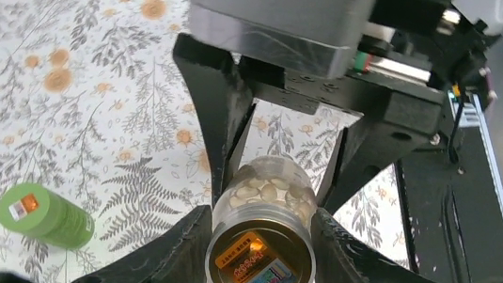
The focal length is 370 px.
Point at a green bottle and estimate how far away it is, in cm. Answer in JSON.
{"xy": [32, 212], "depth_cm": 34.7}
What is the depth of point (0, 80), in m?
0.525
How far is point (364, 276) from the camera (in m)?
0.079
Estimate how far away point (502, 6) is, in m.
0.356
